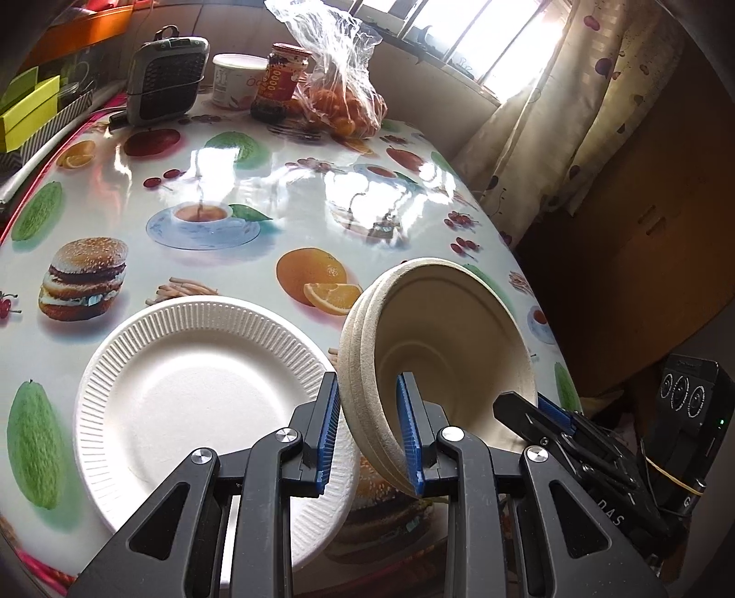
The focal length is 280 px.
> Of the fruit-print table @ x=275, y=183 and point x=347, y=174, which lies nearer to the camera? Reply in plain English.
Of point x=347, y=174 and the fruit-print table @ x=275, y=183, the one nearer the lens is the fruit-print table @ x=275, y=183.
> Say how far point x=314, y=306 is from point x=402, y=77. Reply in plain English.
The segment joining point x=314, y=306 and point x=402, y=77 has a length of 26.4 inches.
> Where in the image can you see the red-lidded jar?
x=282, y=77
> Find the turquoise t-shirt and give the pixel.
I can't see the turquoise t-shirt here.
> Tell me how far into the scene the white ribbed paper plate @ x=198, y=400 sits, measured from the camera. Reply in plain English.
From the lens, the white ribbed paper plate @ x=198, y=400 is about 5.5 inches away.
